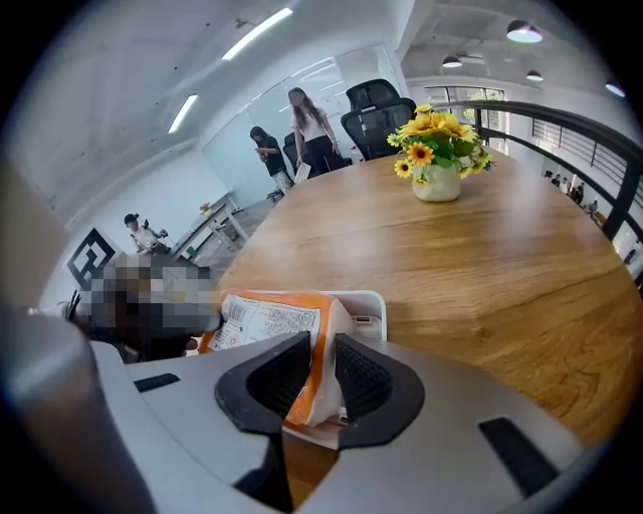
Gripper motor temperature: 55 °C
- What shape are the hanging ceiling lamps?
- Round, like domes
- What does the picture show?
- A gripper holds an orange and white packet over a white tray on a wooden table, with a vase of flowers, office chairs and several people in the room beyond.
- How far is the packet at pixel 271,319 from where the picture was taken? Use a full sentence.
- Seen from the camera, the packet at pixel 271,319 lies at a depth of 12.4 cm.
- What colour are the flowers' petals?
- Mostly yellow
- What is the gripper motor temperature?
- 55 °C
